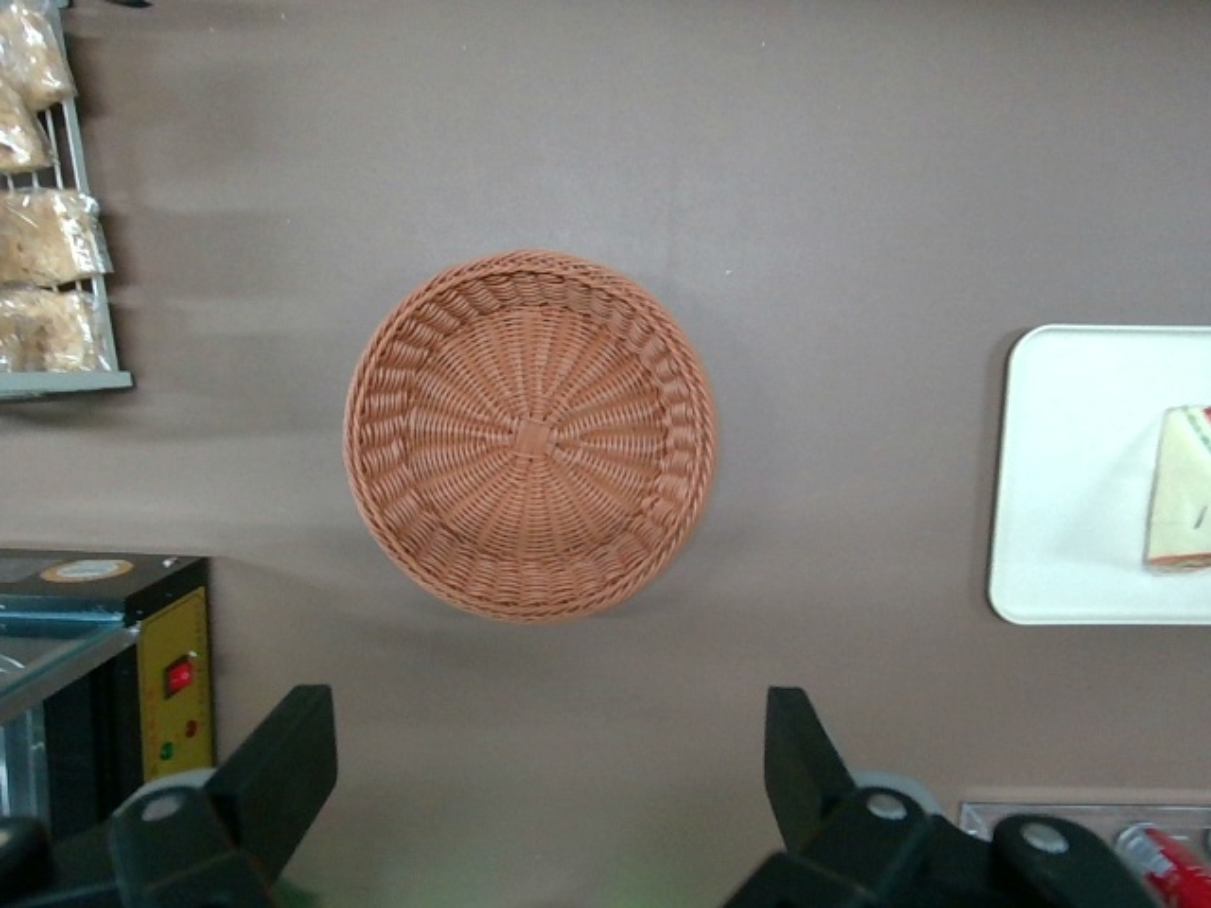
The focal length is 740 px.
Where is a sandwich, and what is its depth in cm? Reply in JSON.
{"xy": [1177, 492], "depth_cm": 64.0}
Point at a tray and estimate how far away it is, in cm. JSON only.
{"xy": [1079, 475], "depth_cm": 64.1}
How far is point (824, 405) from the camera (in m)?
0.631
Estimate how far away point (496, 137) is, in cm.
59.5
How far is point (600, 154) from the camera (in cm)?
59.8
